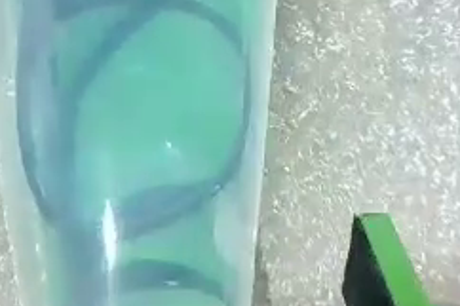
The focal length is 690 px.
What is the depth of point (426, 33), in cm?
16.4
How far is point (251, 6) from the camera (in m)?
0.143
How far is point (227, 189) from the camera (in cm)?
15.7
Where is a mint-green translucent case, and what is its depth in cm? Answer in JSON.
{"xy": [128, 162], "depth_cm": 15.2}
